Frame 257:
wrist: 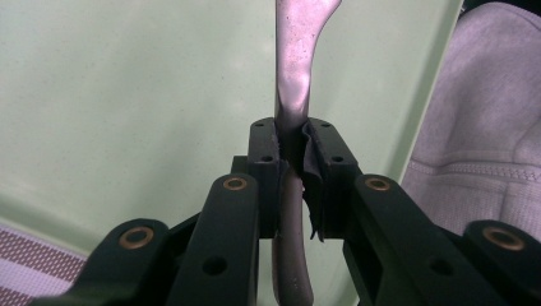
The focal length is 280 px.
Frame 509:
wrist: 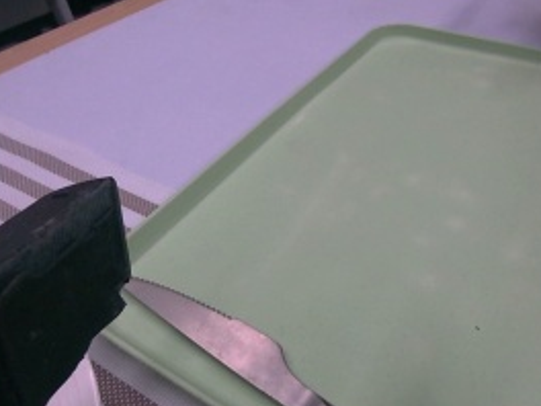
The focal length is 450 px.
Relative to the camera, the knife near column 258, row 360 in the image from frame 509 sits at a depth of 7.6 inches.
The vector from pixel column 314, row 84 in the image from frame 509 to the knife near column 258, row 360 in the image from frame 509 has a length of 9.1 inches.
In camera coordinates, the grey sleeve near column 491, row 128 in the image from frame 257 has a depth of 8.3 inches.
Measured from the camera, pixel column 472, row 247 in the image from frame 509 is 9.0 inches away.
